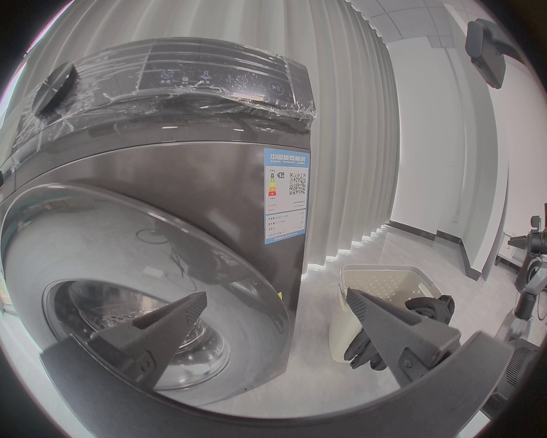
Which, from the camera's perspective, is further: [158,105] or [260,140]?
[260,140]

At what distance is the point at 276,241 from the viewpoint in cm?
18.8

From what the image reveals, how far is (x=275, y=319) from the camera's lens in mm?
172

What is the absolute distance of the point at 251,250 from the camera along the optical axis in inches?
6.82

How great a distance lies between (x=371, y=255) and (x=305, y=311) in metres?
0.89

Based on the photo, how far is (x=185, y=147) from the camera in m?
0.11

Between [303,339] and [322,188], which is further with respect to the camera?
[322,188]

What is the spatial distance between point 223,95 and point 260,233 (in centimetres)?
14.6

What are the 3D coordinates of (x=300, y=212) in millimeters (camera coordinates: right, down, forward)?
(36, -8, 195)

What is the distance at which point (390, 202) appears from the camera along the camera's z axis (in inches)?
68.77

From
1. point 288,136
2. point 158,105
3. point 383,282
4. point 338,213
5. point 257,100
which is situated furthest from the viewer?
point 338,213

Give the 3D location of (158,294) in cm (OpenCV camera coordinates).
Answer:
(-11.1, 7.4, 11.1)

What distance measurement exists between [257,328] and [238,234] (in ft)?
0.43

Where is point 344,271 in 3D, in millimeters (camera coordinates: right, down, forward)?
(278, 207, 528)

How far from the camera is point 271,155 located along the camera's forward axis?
0.495 ft

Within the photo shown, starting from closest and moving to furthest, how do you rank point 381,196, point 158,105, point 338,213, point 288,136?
point 158,105 < point 288,136 < point 338,213 < point 381,196

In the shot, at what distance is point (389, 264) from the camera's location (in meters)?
1.03

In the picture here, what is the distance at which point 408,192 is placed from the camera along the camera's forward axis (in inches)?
62.32

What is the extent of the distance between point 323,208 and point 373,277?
52.0 cm

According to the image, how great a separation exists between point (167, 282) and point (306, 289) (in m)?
0.90

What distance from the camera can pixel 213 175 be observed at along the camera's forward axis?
0.13 metres

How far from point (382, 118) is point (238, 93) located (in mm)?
1729
